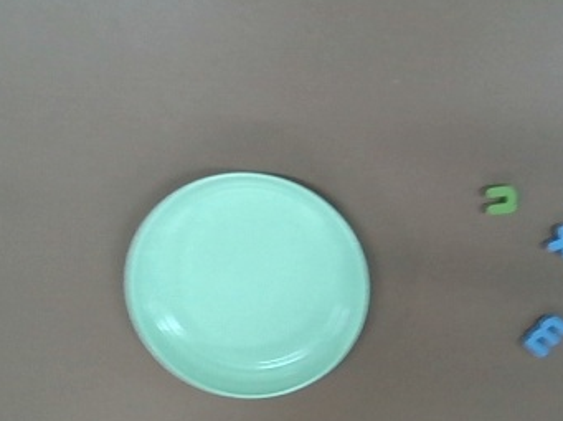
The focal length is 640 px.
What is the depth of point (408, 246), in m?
0.547
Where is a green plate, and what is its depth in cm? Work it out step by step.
Pixel: (246, 274)
Edge pixels: (124, 285), (369, 285)
Apparent size = 369 − 124 = 245 px
Physical size ≈ 20.2 cm
Distance = focal length × physical size / apparent size = 640 × 20.2 / 245 = 52.8 cm
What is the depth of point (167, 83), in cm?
51.0
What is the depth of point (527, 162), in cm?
52.8
